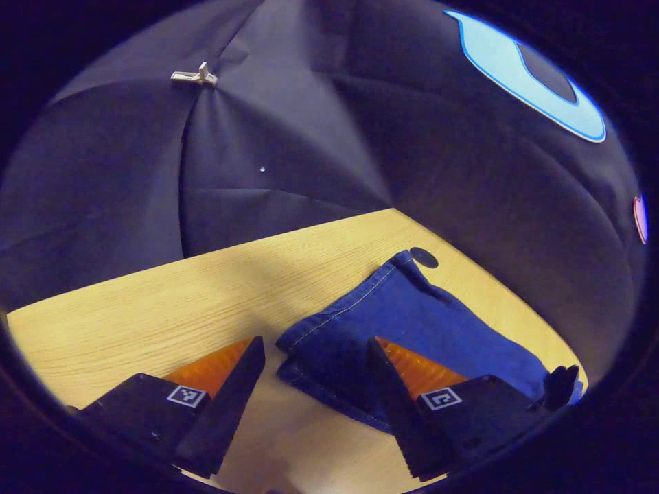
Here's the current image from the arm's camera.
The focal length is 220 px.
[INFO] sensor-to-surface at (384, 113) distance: 32.7 cm
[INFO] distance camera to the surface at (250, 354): 10.9 cm
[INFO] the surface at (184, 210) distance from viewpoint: 37.9 cm
